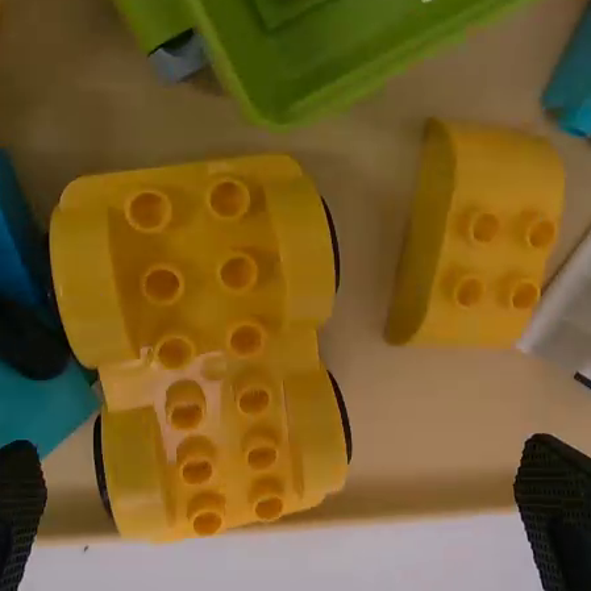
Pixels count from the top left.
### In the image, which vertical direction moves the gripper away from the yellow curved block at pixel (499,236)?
down

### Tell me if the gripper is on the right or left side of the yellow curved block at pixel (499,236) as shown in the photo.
left

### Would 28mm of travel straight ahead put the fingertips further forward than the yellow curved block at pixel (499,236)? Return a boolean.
false

